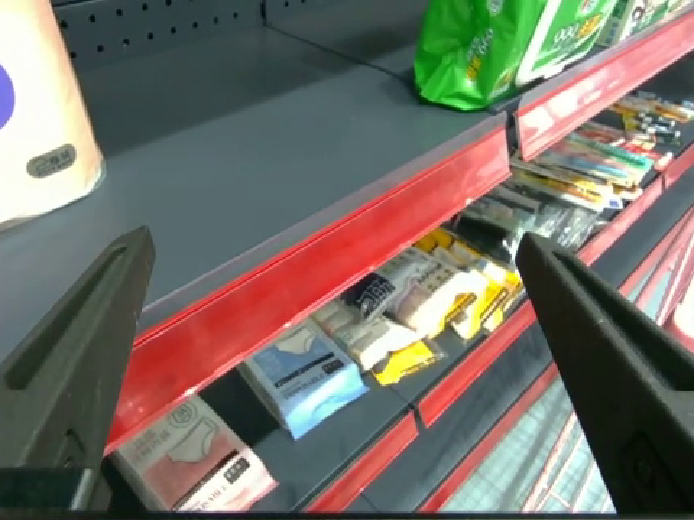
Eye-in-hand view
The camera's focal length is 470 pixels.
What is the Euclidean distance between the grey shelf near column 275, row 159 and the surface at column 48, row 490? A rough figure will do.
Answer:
266 mm
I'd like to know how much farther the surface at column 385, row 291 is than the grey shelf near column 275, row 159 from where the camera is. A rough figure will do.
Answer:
376 mm
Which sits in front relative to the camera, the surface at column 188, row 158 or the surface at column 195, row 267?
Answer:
The surface at column 195, row 267
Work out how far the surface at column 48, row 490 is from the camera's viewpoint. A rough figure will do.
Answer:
57 mm
